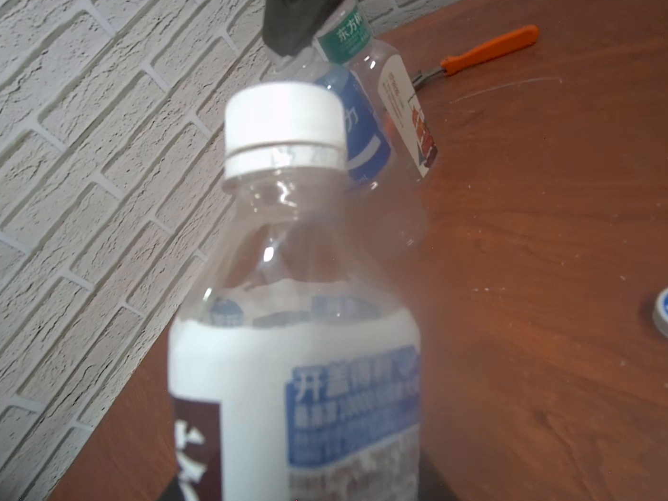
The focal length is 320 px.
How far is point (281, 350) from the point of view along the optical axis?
5.5 centimetres

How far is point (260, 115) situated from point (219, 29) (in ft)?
2.05

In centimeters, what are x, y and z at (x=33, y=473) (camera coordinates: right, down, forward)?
(-46.7, 32.3, 45.6)

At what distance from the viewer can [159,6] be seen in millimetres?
488

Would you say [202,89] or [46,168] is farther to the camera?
[202,89]

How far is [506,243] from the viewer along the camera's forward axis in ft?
0.91

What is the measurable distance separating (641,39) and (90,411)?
32.71 inches

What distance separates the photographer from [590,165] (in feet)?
0.91

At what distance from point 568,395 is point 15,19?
0.68 m

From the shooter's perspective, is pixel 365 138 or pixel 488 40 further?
pixel 488 40

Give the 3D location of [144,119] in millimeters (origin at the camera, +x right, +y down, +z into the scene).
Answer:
(-310, -199, 496)

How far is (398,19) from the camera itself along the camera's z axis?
27.31 inches

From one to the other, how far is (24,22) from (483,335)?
0.63m

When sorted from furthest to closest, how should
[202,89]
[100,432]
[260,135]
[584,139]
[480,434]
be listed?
[202,89]
[100,432]
[584,139]
[480,434]
[260,135]

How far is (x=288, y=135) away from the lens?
0.07 meters

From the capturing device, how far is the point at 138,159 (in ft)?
1.64

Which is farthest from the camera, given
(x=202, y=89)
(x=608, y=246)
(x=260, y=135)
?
(x=202, y=89)

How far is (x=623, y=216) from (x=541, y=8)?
327 millimetres

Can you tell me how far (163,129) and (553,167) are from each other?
1.774ft

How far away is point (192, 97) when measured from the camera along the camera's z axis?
0.54 meters

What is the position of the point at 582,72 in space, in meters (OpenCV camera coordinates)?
(0.240, -0.163, 0.335)

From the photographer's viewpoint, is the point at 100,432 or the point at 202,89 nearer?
the point at 100,432

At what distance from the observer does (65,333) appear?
0.46 metres
